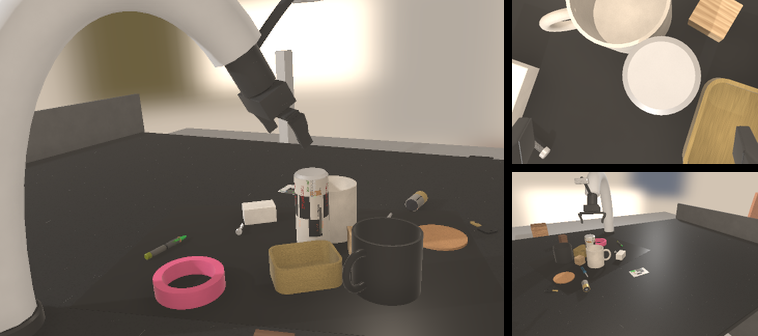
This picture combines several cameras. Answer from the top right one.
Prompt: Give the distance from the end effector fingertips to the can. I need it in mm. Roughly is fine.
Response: 66

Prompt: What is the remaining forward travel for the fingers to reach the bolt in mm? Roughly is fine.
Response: 137

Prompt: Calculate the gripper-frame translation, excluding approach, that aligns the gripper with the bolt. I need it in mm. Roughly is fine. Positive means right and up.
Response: -103, -135

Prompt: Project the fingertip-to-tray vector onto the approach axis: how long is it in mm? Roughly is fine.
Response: 149

